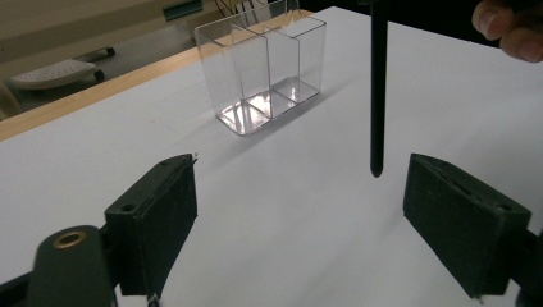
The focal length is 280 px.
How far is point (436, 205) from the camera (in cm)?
7.9
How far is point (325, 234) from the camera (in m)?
0.21
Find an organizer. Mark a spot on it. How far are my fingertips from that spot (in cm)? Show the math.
Where the fingertips would meet: at (295, 171), depth ≈ 11.4 cm
Organizer: at (261, 65), depth ≈ 26.4 cm
Forward = object depth − fingertip depth = 26.4 − 11.4 = 15.0 cm
Right of the fingertips ≈ -1.9 cm
Down from the fingertips ≈ -9.0 cm
Total distance = √(forward² + right² + down²) = √(15.0² + (-1.9)² + (-9.0)²) = 17.6 cm
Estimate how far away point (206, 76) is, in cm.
28.7
